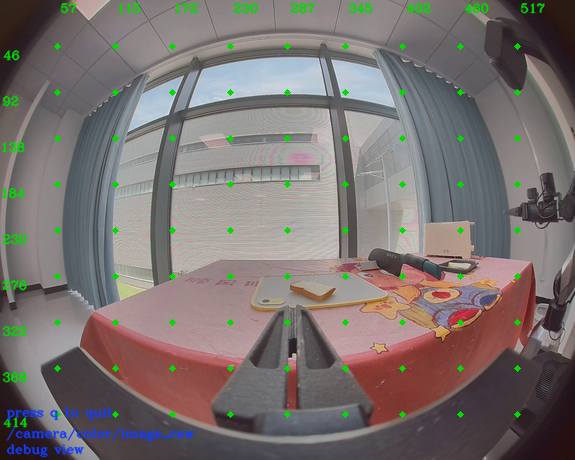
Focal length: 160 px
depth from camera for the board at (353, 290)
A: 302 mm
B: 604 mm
A
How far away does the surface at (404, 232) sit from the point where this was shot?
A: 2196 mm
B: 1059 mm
B
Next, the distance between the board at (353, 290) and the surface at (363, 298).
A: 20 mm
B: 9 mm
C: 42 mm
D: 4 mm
C
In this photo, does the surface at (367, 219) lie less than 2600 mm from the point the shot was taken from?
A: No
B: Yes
B
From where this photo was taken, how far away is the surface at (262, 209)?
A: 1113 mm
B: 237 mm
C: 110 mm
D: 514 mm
A
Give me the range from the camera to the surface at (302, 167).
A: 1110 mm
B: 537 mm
A
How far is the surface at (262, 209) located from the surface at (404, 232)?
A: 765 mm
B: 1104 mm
B
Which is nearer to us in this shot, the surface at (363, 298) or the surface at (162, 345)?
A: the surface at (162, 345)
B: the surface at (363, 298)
A
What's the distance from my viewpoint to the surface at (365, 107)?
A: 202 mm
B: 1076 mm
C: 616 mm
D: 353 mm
B
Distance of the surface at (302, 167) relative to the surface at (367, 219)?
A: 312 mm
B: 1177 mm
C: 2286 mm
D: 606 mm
D
